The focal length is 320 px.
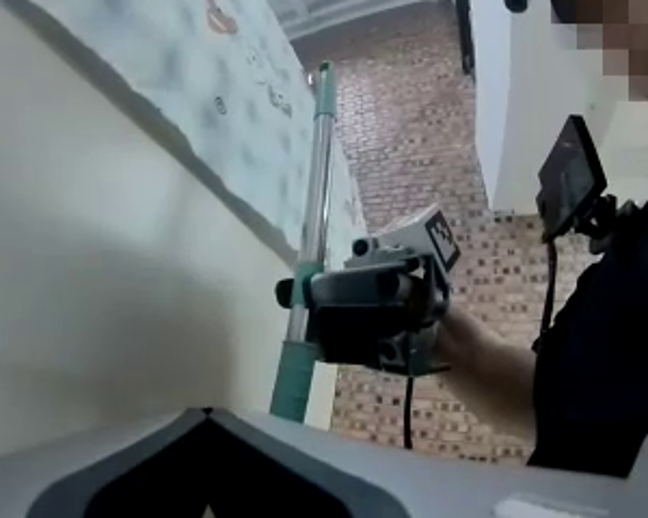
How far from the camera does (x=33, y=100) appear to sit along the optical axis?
136mm

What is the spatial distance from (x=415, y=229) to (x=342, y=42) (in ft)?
14.801

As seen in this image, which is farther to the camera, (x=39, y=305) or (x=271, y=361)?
(x=271, y=361)

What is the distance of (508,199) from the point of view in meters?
2.548

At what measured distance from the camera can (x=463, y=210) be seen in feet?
9.371

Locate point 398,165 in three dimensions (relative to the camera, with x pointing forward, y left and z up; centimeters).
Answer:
(313.5, -71.9, 86.5)

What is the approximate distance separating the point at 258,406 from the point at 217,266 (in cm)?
19.9

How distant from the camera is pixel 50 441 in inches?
5.53

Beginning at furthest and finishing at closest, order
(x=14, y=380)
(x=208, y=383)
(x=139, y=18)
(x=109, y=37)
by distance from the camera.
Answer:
1. (x=208, y=383)
2. (x=139, y=18)
3. (x=109, y=37)
4. (x=14, y=380)

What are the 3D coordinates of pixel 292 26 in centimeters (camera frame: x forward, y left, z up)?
(411.7, 24.0, 328.5)

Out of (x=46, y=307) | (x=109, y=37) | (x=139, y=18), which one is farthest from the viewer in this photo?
(x=139, y=18)

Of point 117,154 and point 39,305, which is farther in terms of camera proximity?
point 117,154

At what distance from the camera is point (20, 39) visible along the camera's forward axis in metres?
0.122

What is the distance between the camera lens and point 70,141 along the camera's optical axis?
16.4cm

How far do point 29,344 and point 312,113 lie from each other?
0.620 metres

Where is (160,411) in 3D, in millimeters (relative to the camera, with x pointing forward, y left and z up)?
(235, 128, -132)

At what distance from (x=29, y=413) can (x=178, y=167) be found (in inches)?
9.21

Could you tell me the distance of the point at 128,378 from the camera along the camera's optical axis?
0.206 metres

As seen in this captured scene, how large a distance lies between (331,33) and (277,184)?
4659 mm

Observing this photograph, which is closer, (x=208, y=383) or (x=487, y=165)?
(x=208, y=383)

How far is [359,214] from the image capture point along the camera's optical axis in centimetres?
92.8

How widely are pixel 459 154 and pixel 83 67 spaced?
10.782 ft

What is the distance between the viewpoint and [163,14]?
23.6 centimetres
